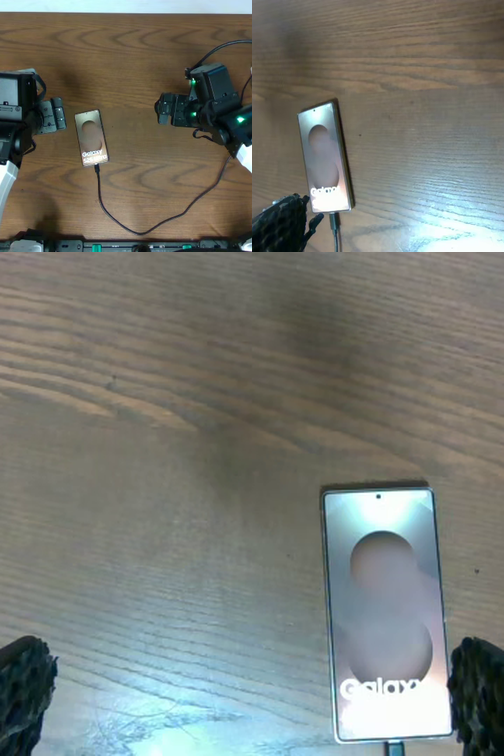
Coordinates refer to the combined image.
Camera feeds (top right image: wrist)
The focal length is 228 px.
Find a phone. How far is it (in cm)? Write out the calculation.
Pixel: (325, 158)
Edges: (316, 104), (333, 211)
Apparent span = sqrt((333 - 316)^2 + (211 - 104)^2) = 108 px
Real span ≈ 16.4 cm
Distance from the camera = focal length * real span / apparent span = 228 * 16.4 / 108 = 34.6 cm
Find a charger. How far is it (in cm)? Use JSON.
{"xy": [335, 231], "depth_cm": 34.0}
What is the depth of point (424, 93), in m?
0.30
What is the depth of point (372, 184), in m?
0.32
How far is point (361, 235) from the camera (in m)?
0.33
